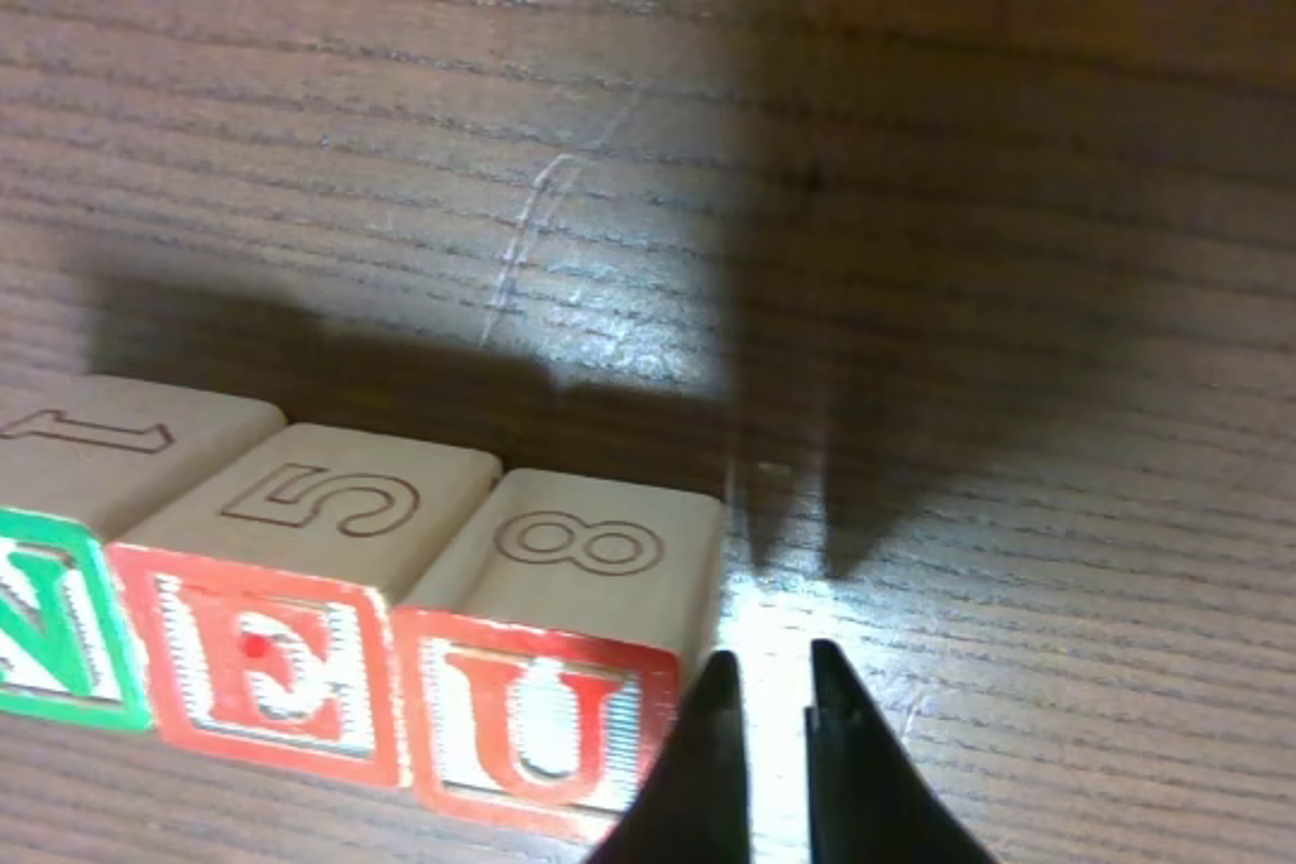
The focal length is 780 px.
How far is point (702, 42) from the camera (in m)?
0.081
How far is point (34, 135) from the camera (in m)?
0.093
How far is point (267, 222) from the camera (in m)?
0.094
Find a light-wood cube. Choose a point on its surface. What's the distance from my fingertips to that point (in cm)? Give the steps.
Where the fingertips would meet: at (749, 714), depth ≈ 9.5 cm
Light-wood cube: at (270, 565), depth ≈ 7.7 cm
Forward = object depth − fingertip depth = 7.7 − 9.5 = -1.8 cm
Right of the fingertips ≈ -4.8 cm
Down from the fingertips ≈ -2.1 cm
Distance = √(forward² + right² + down²) = √((-1.8)² + (-4.8)² + (-2.1)²) = 5.5 cm
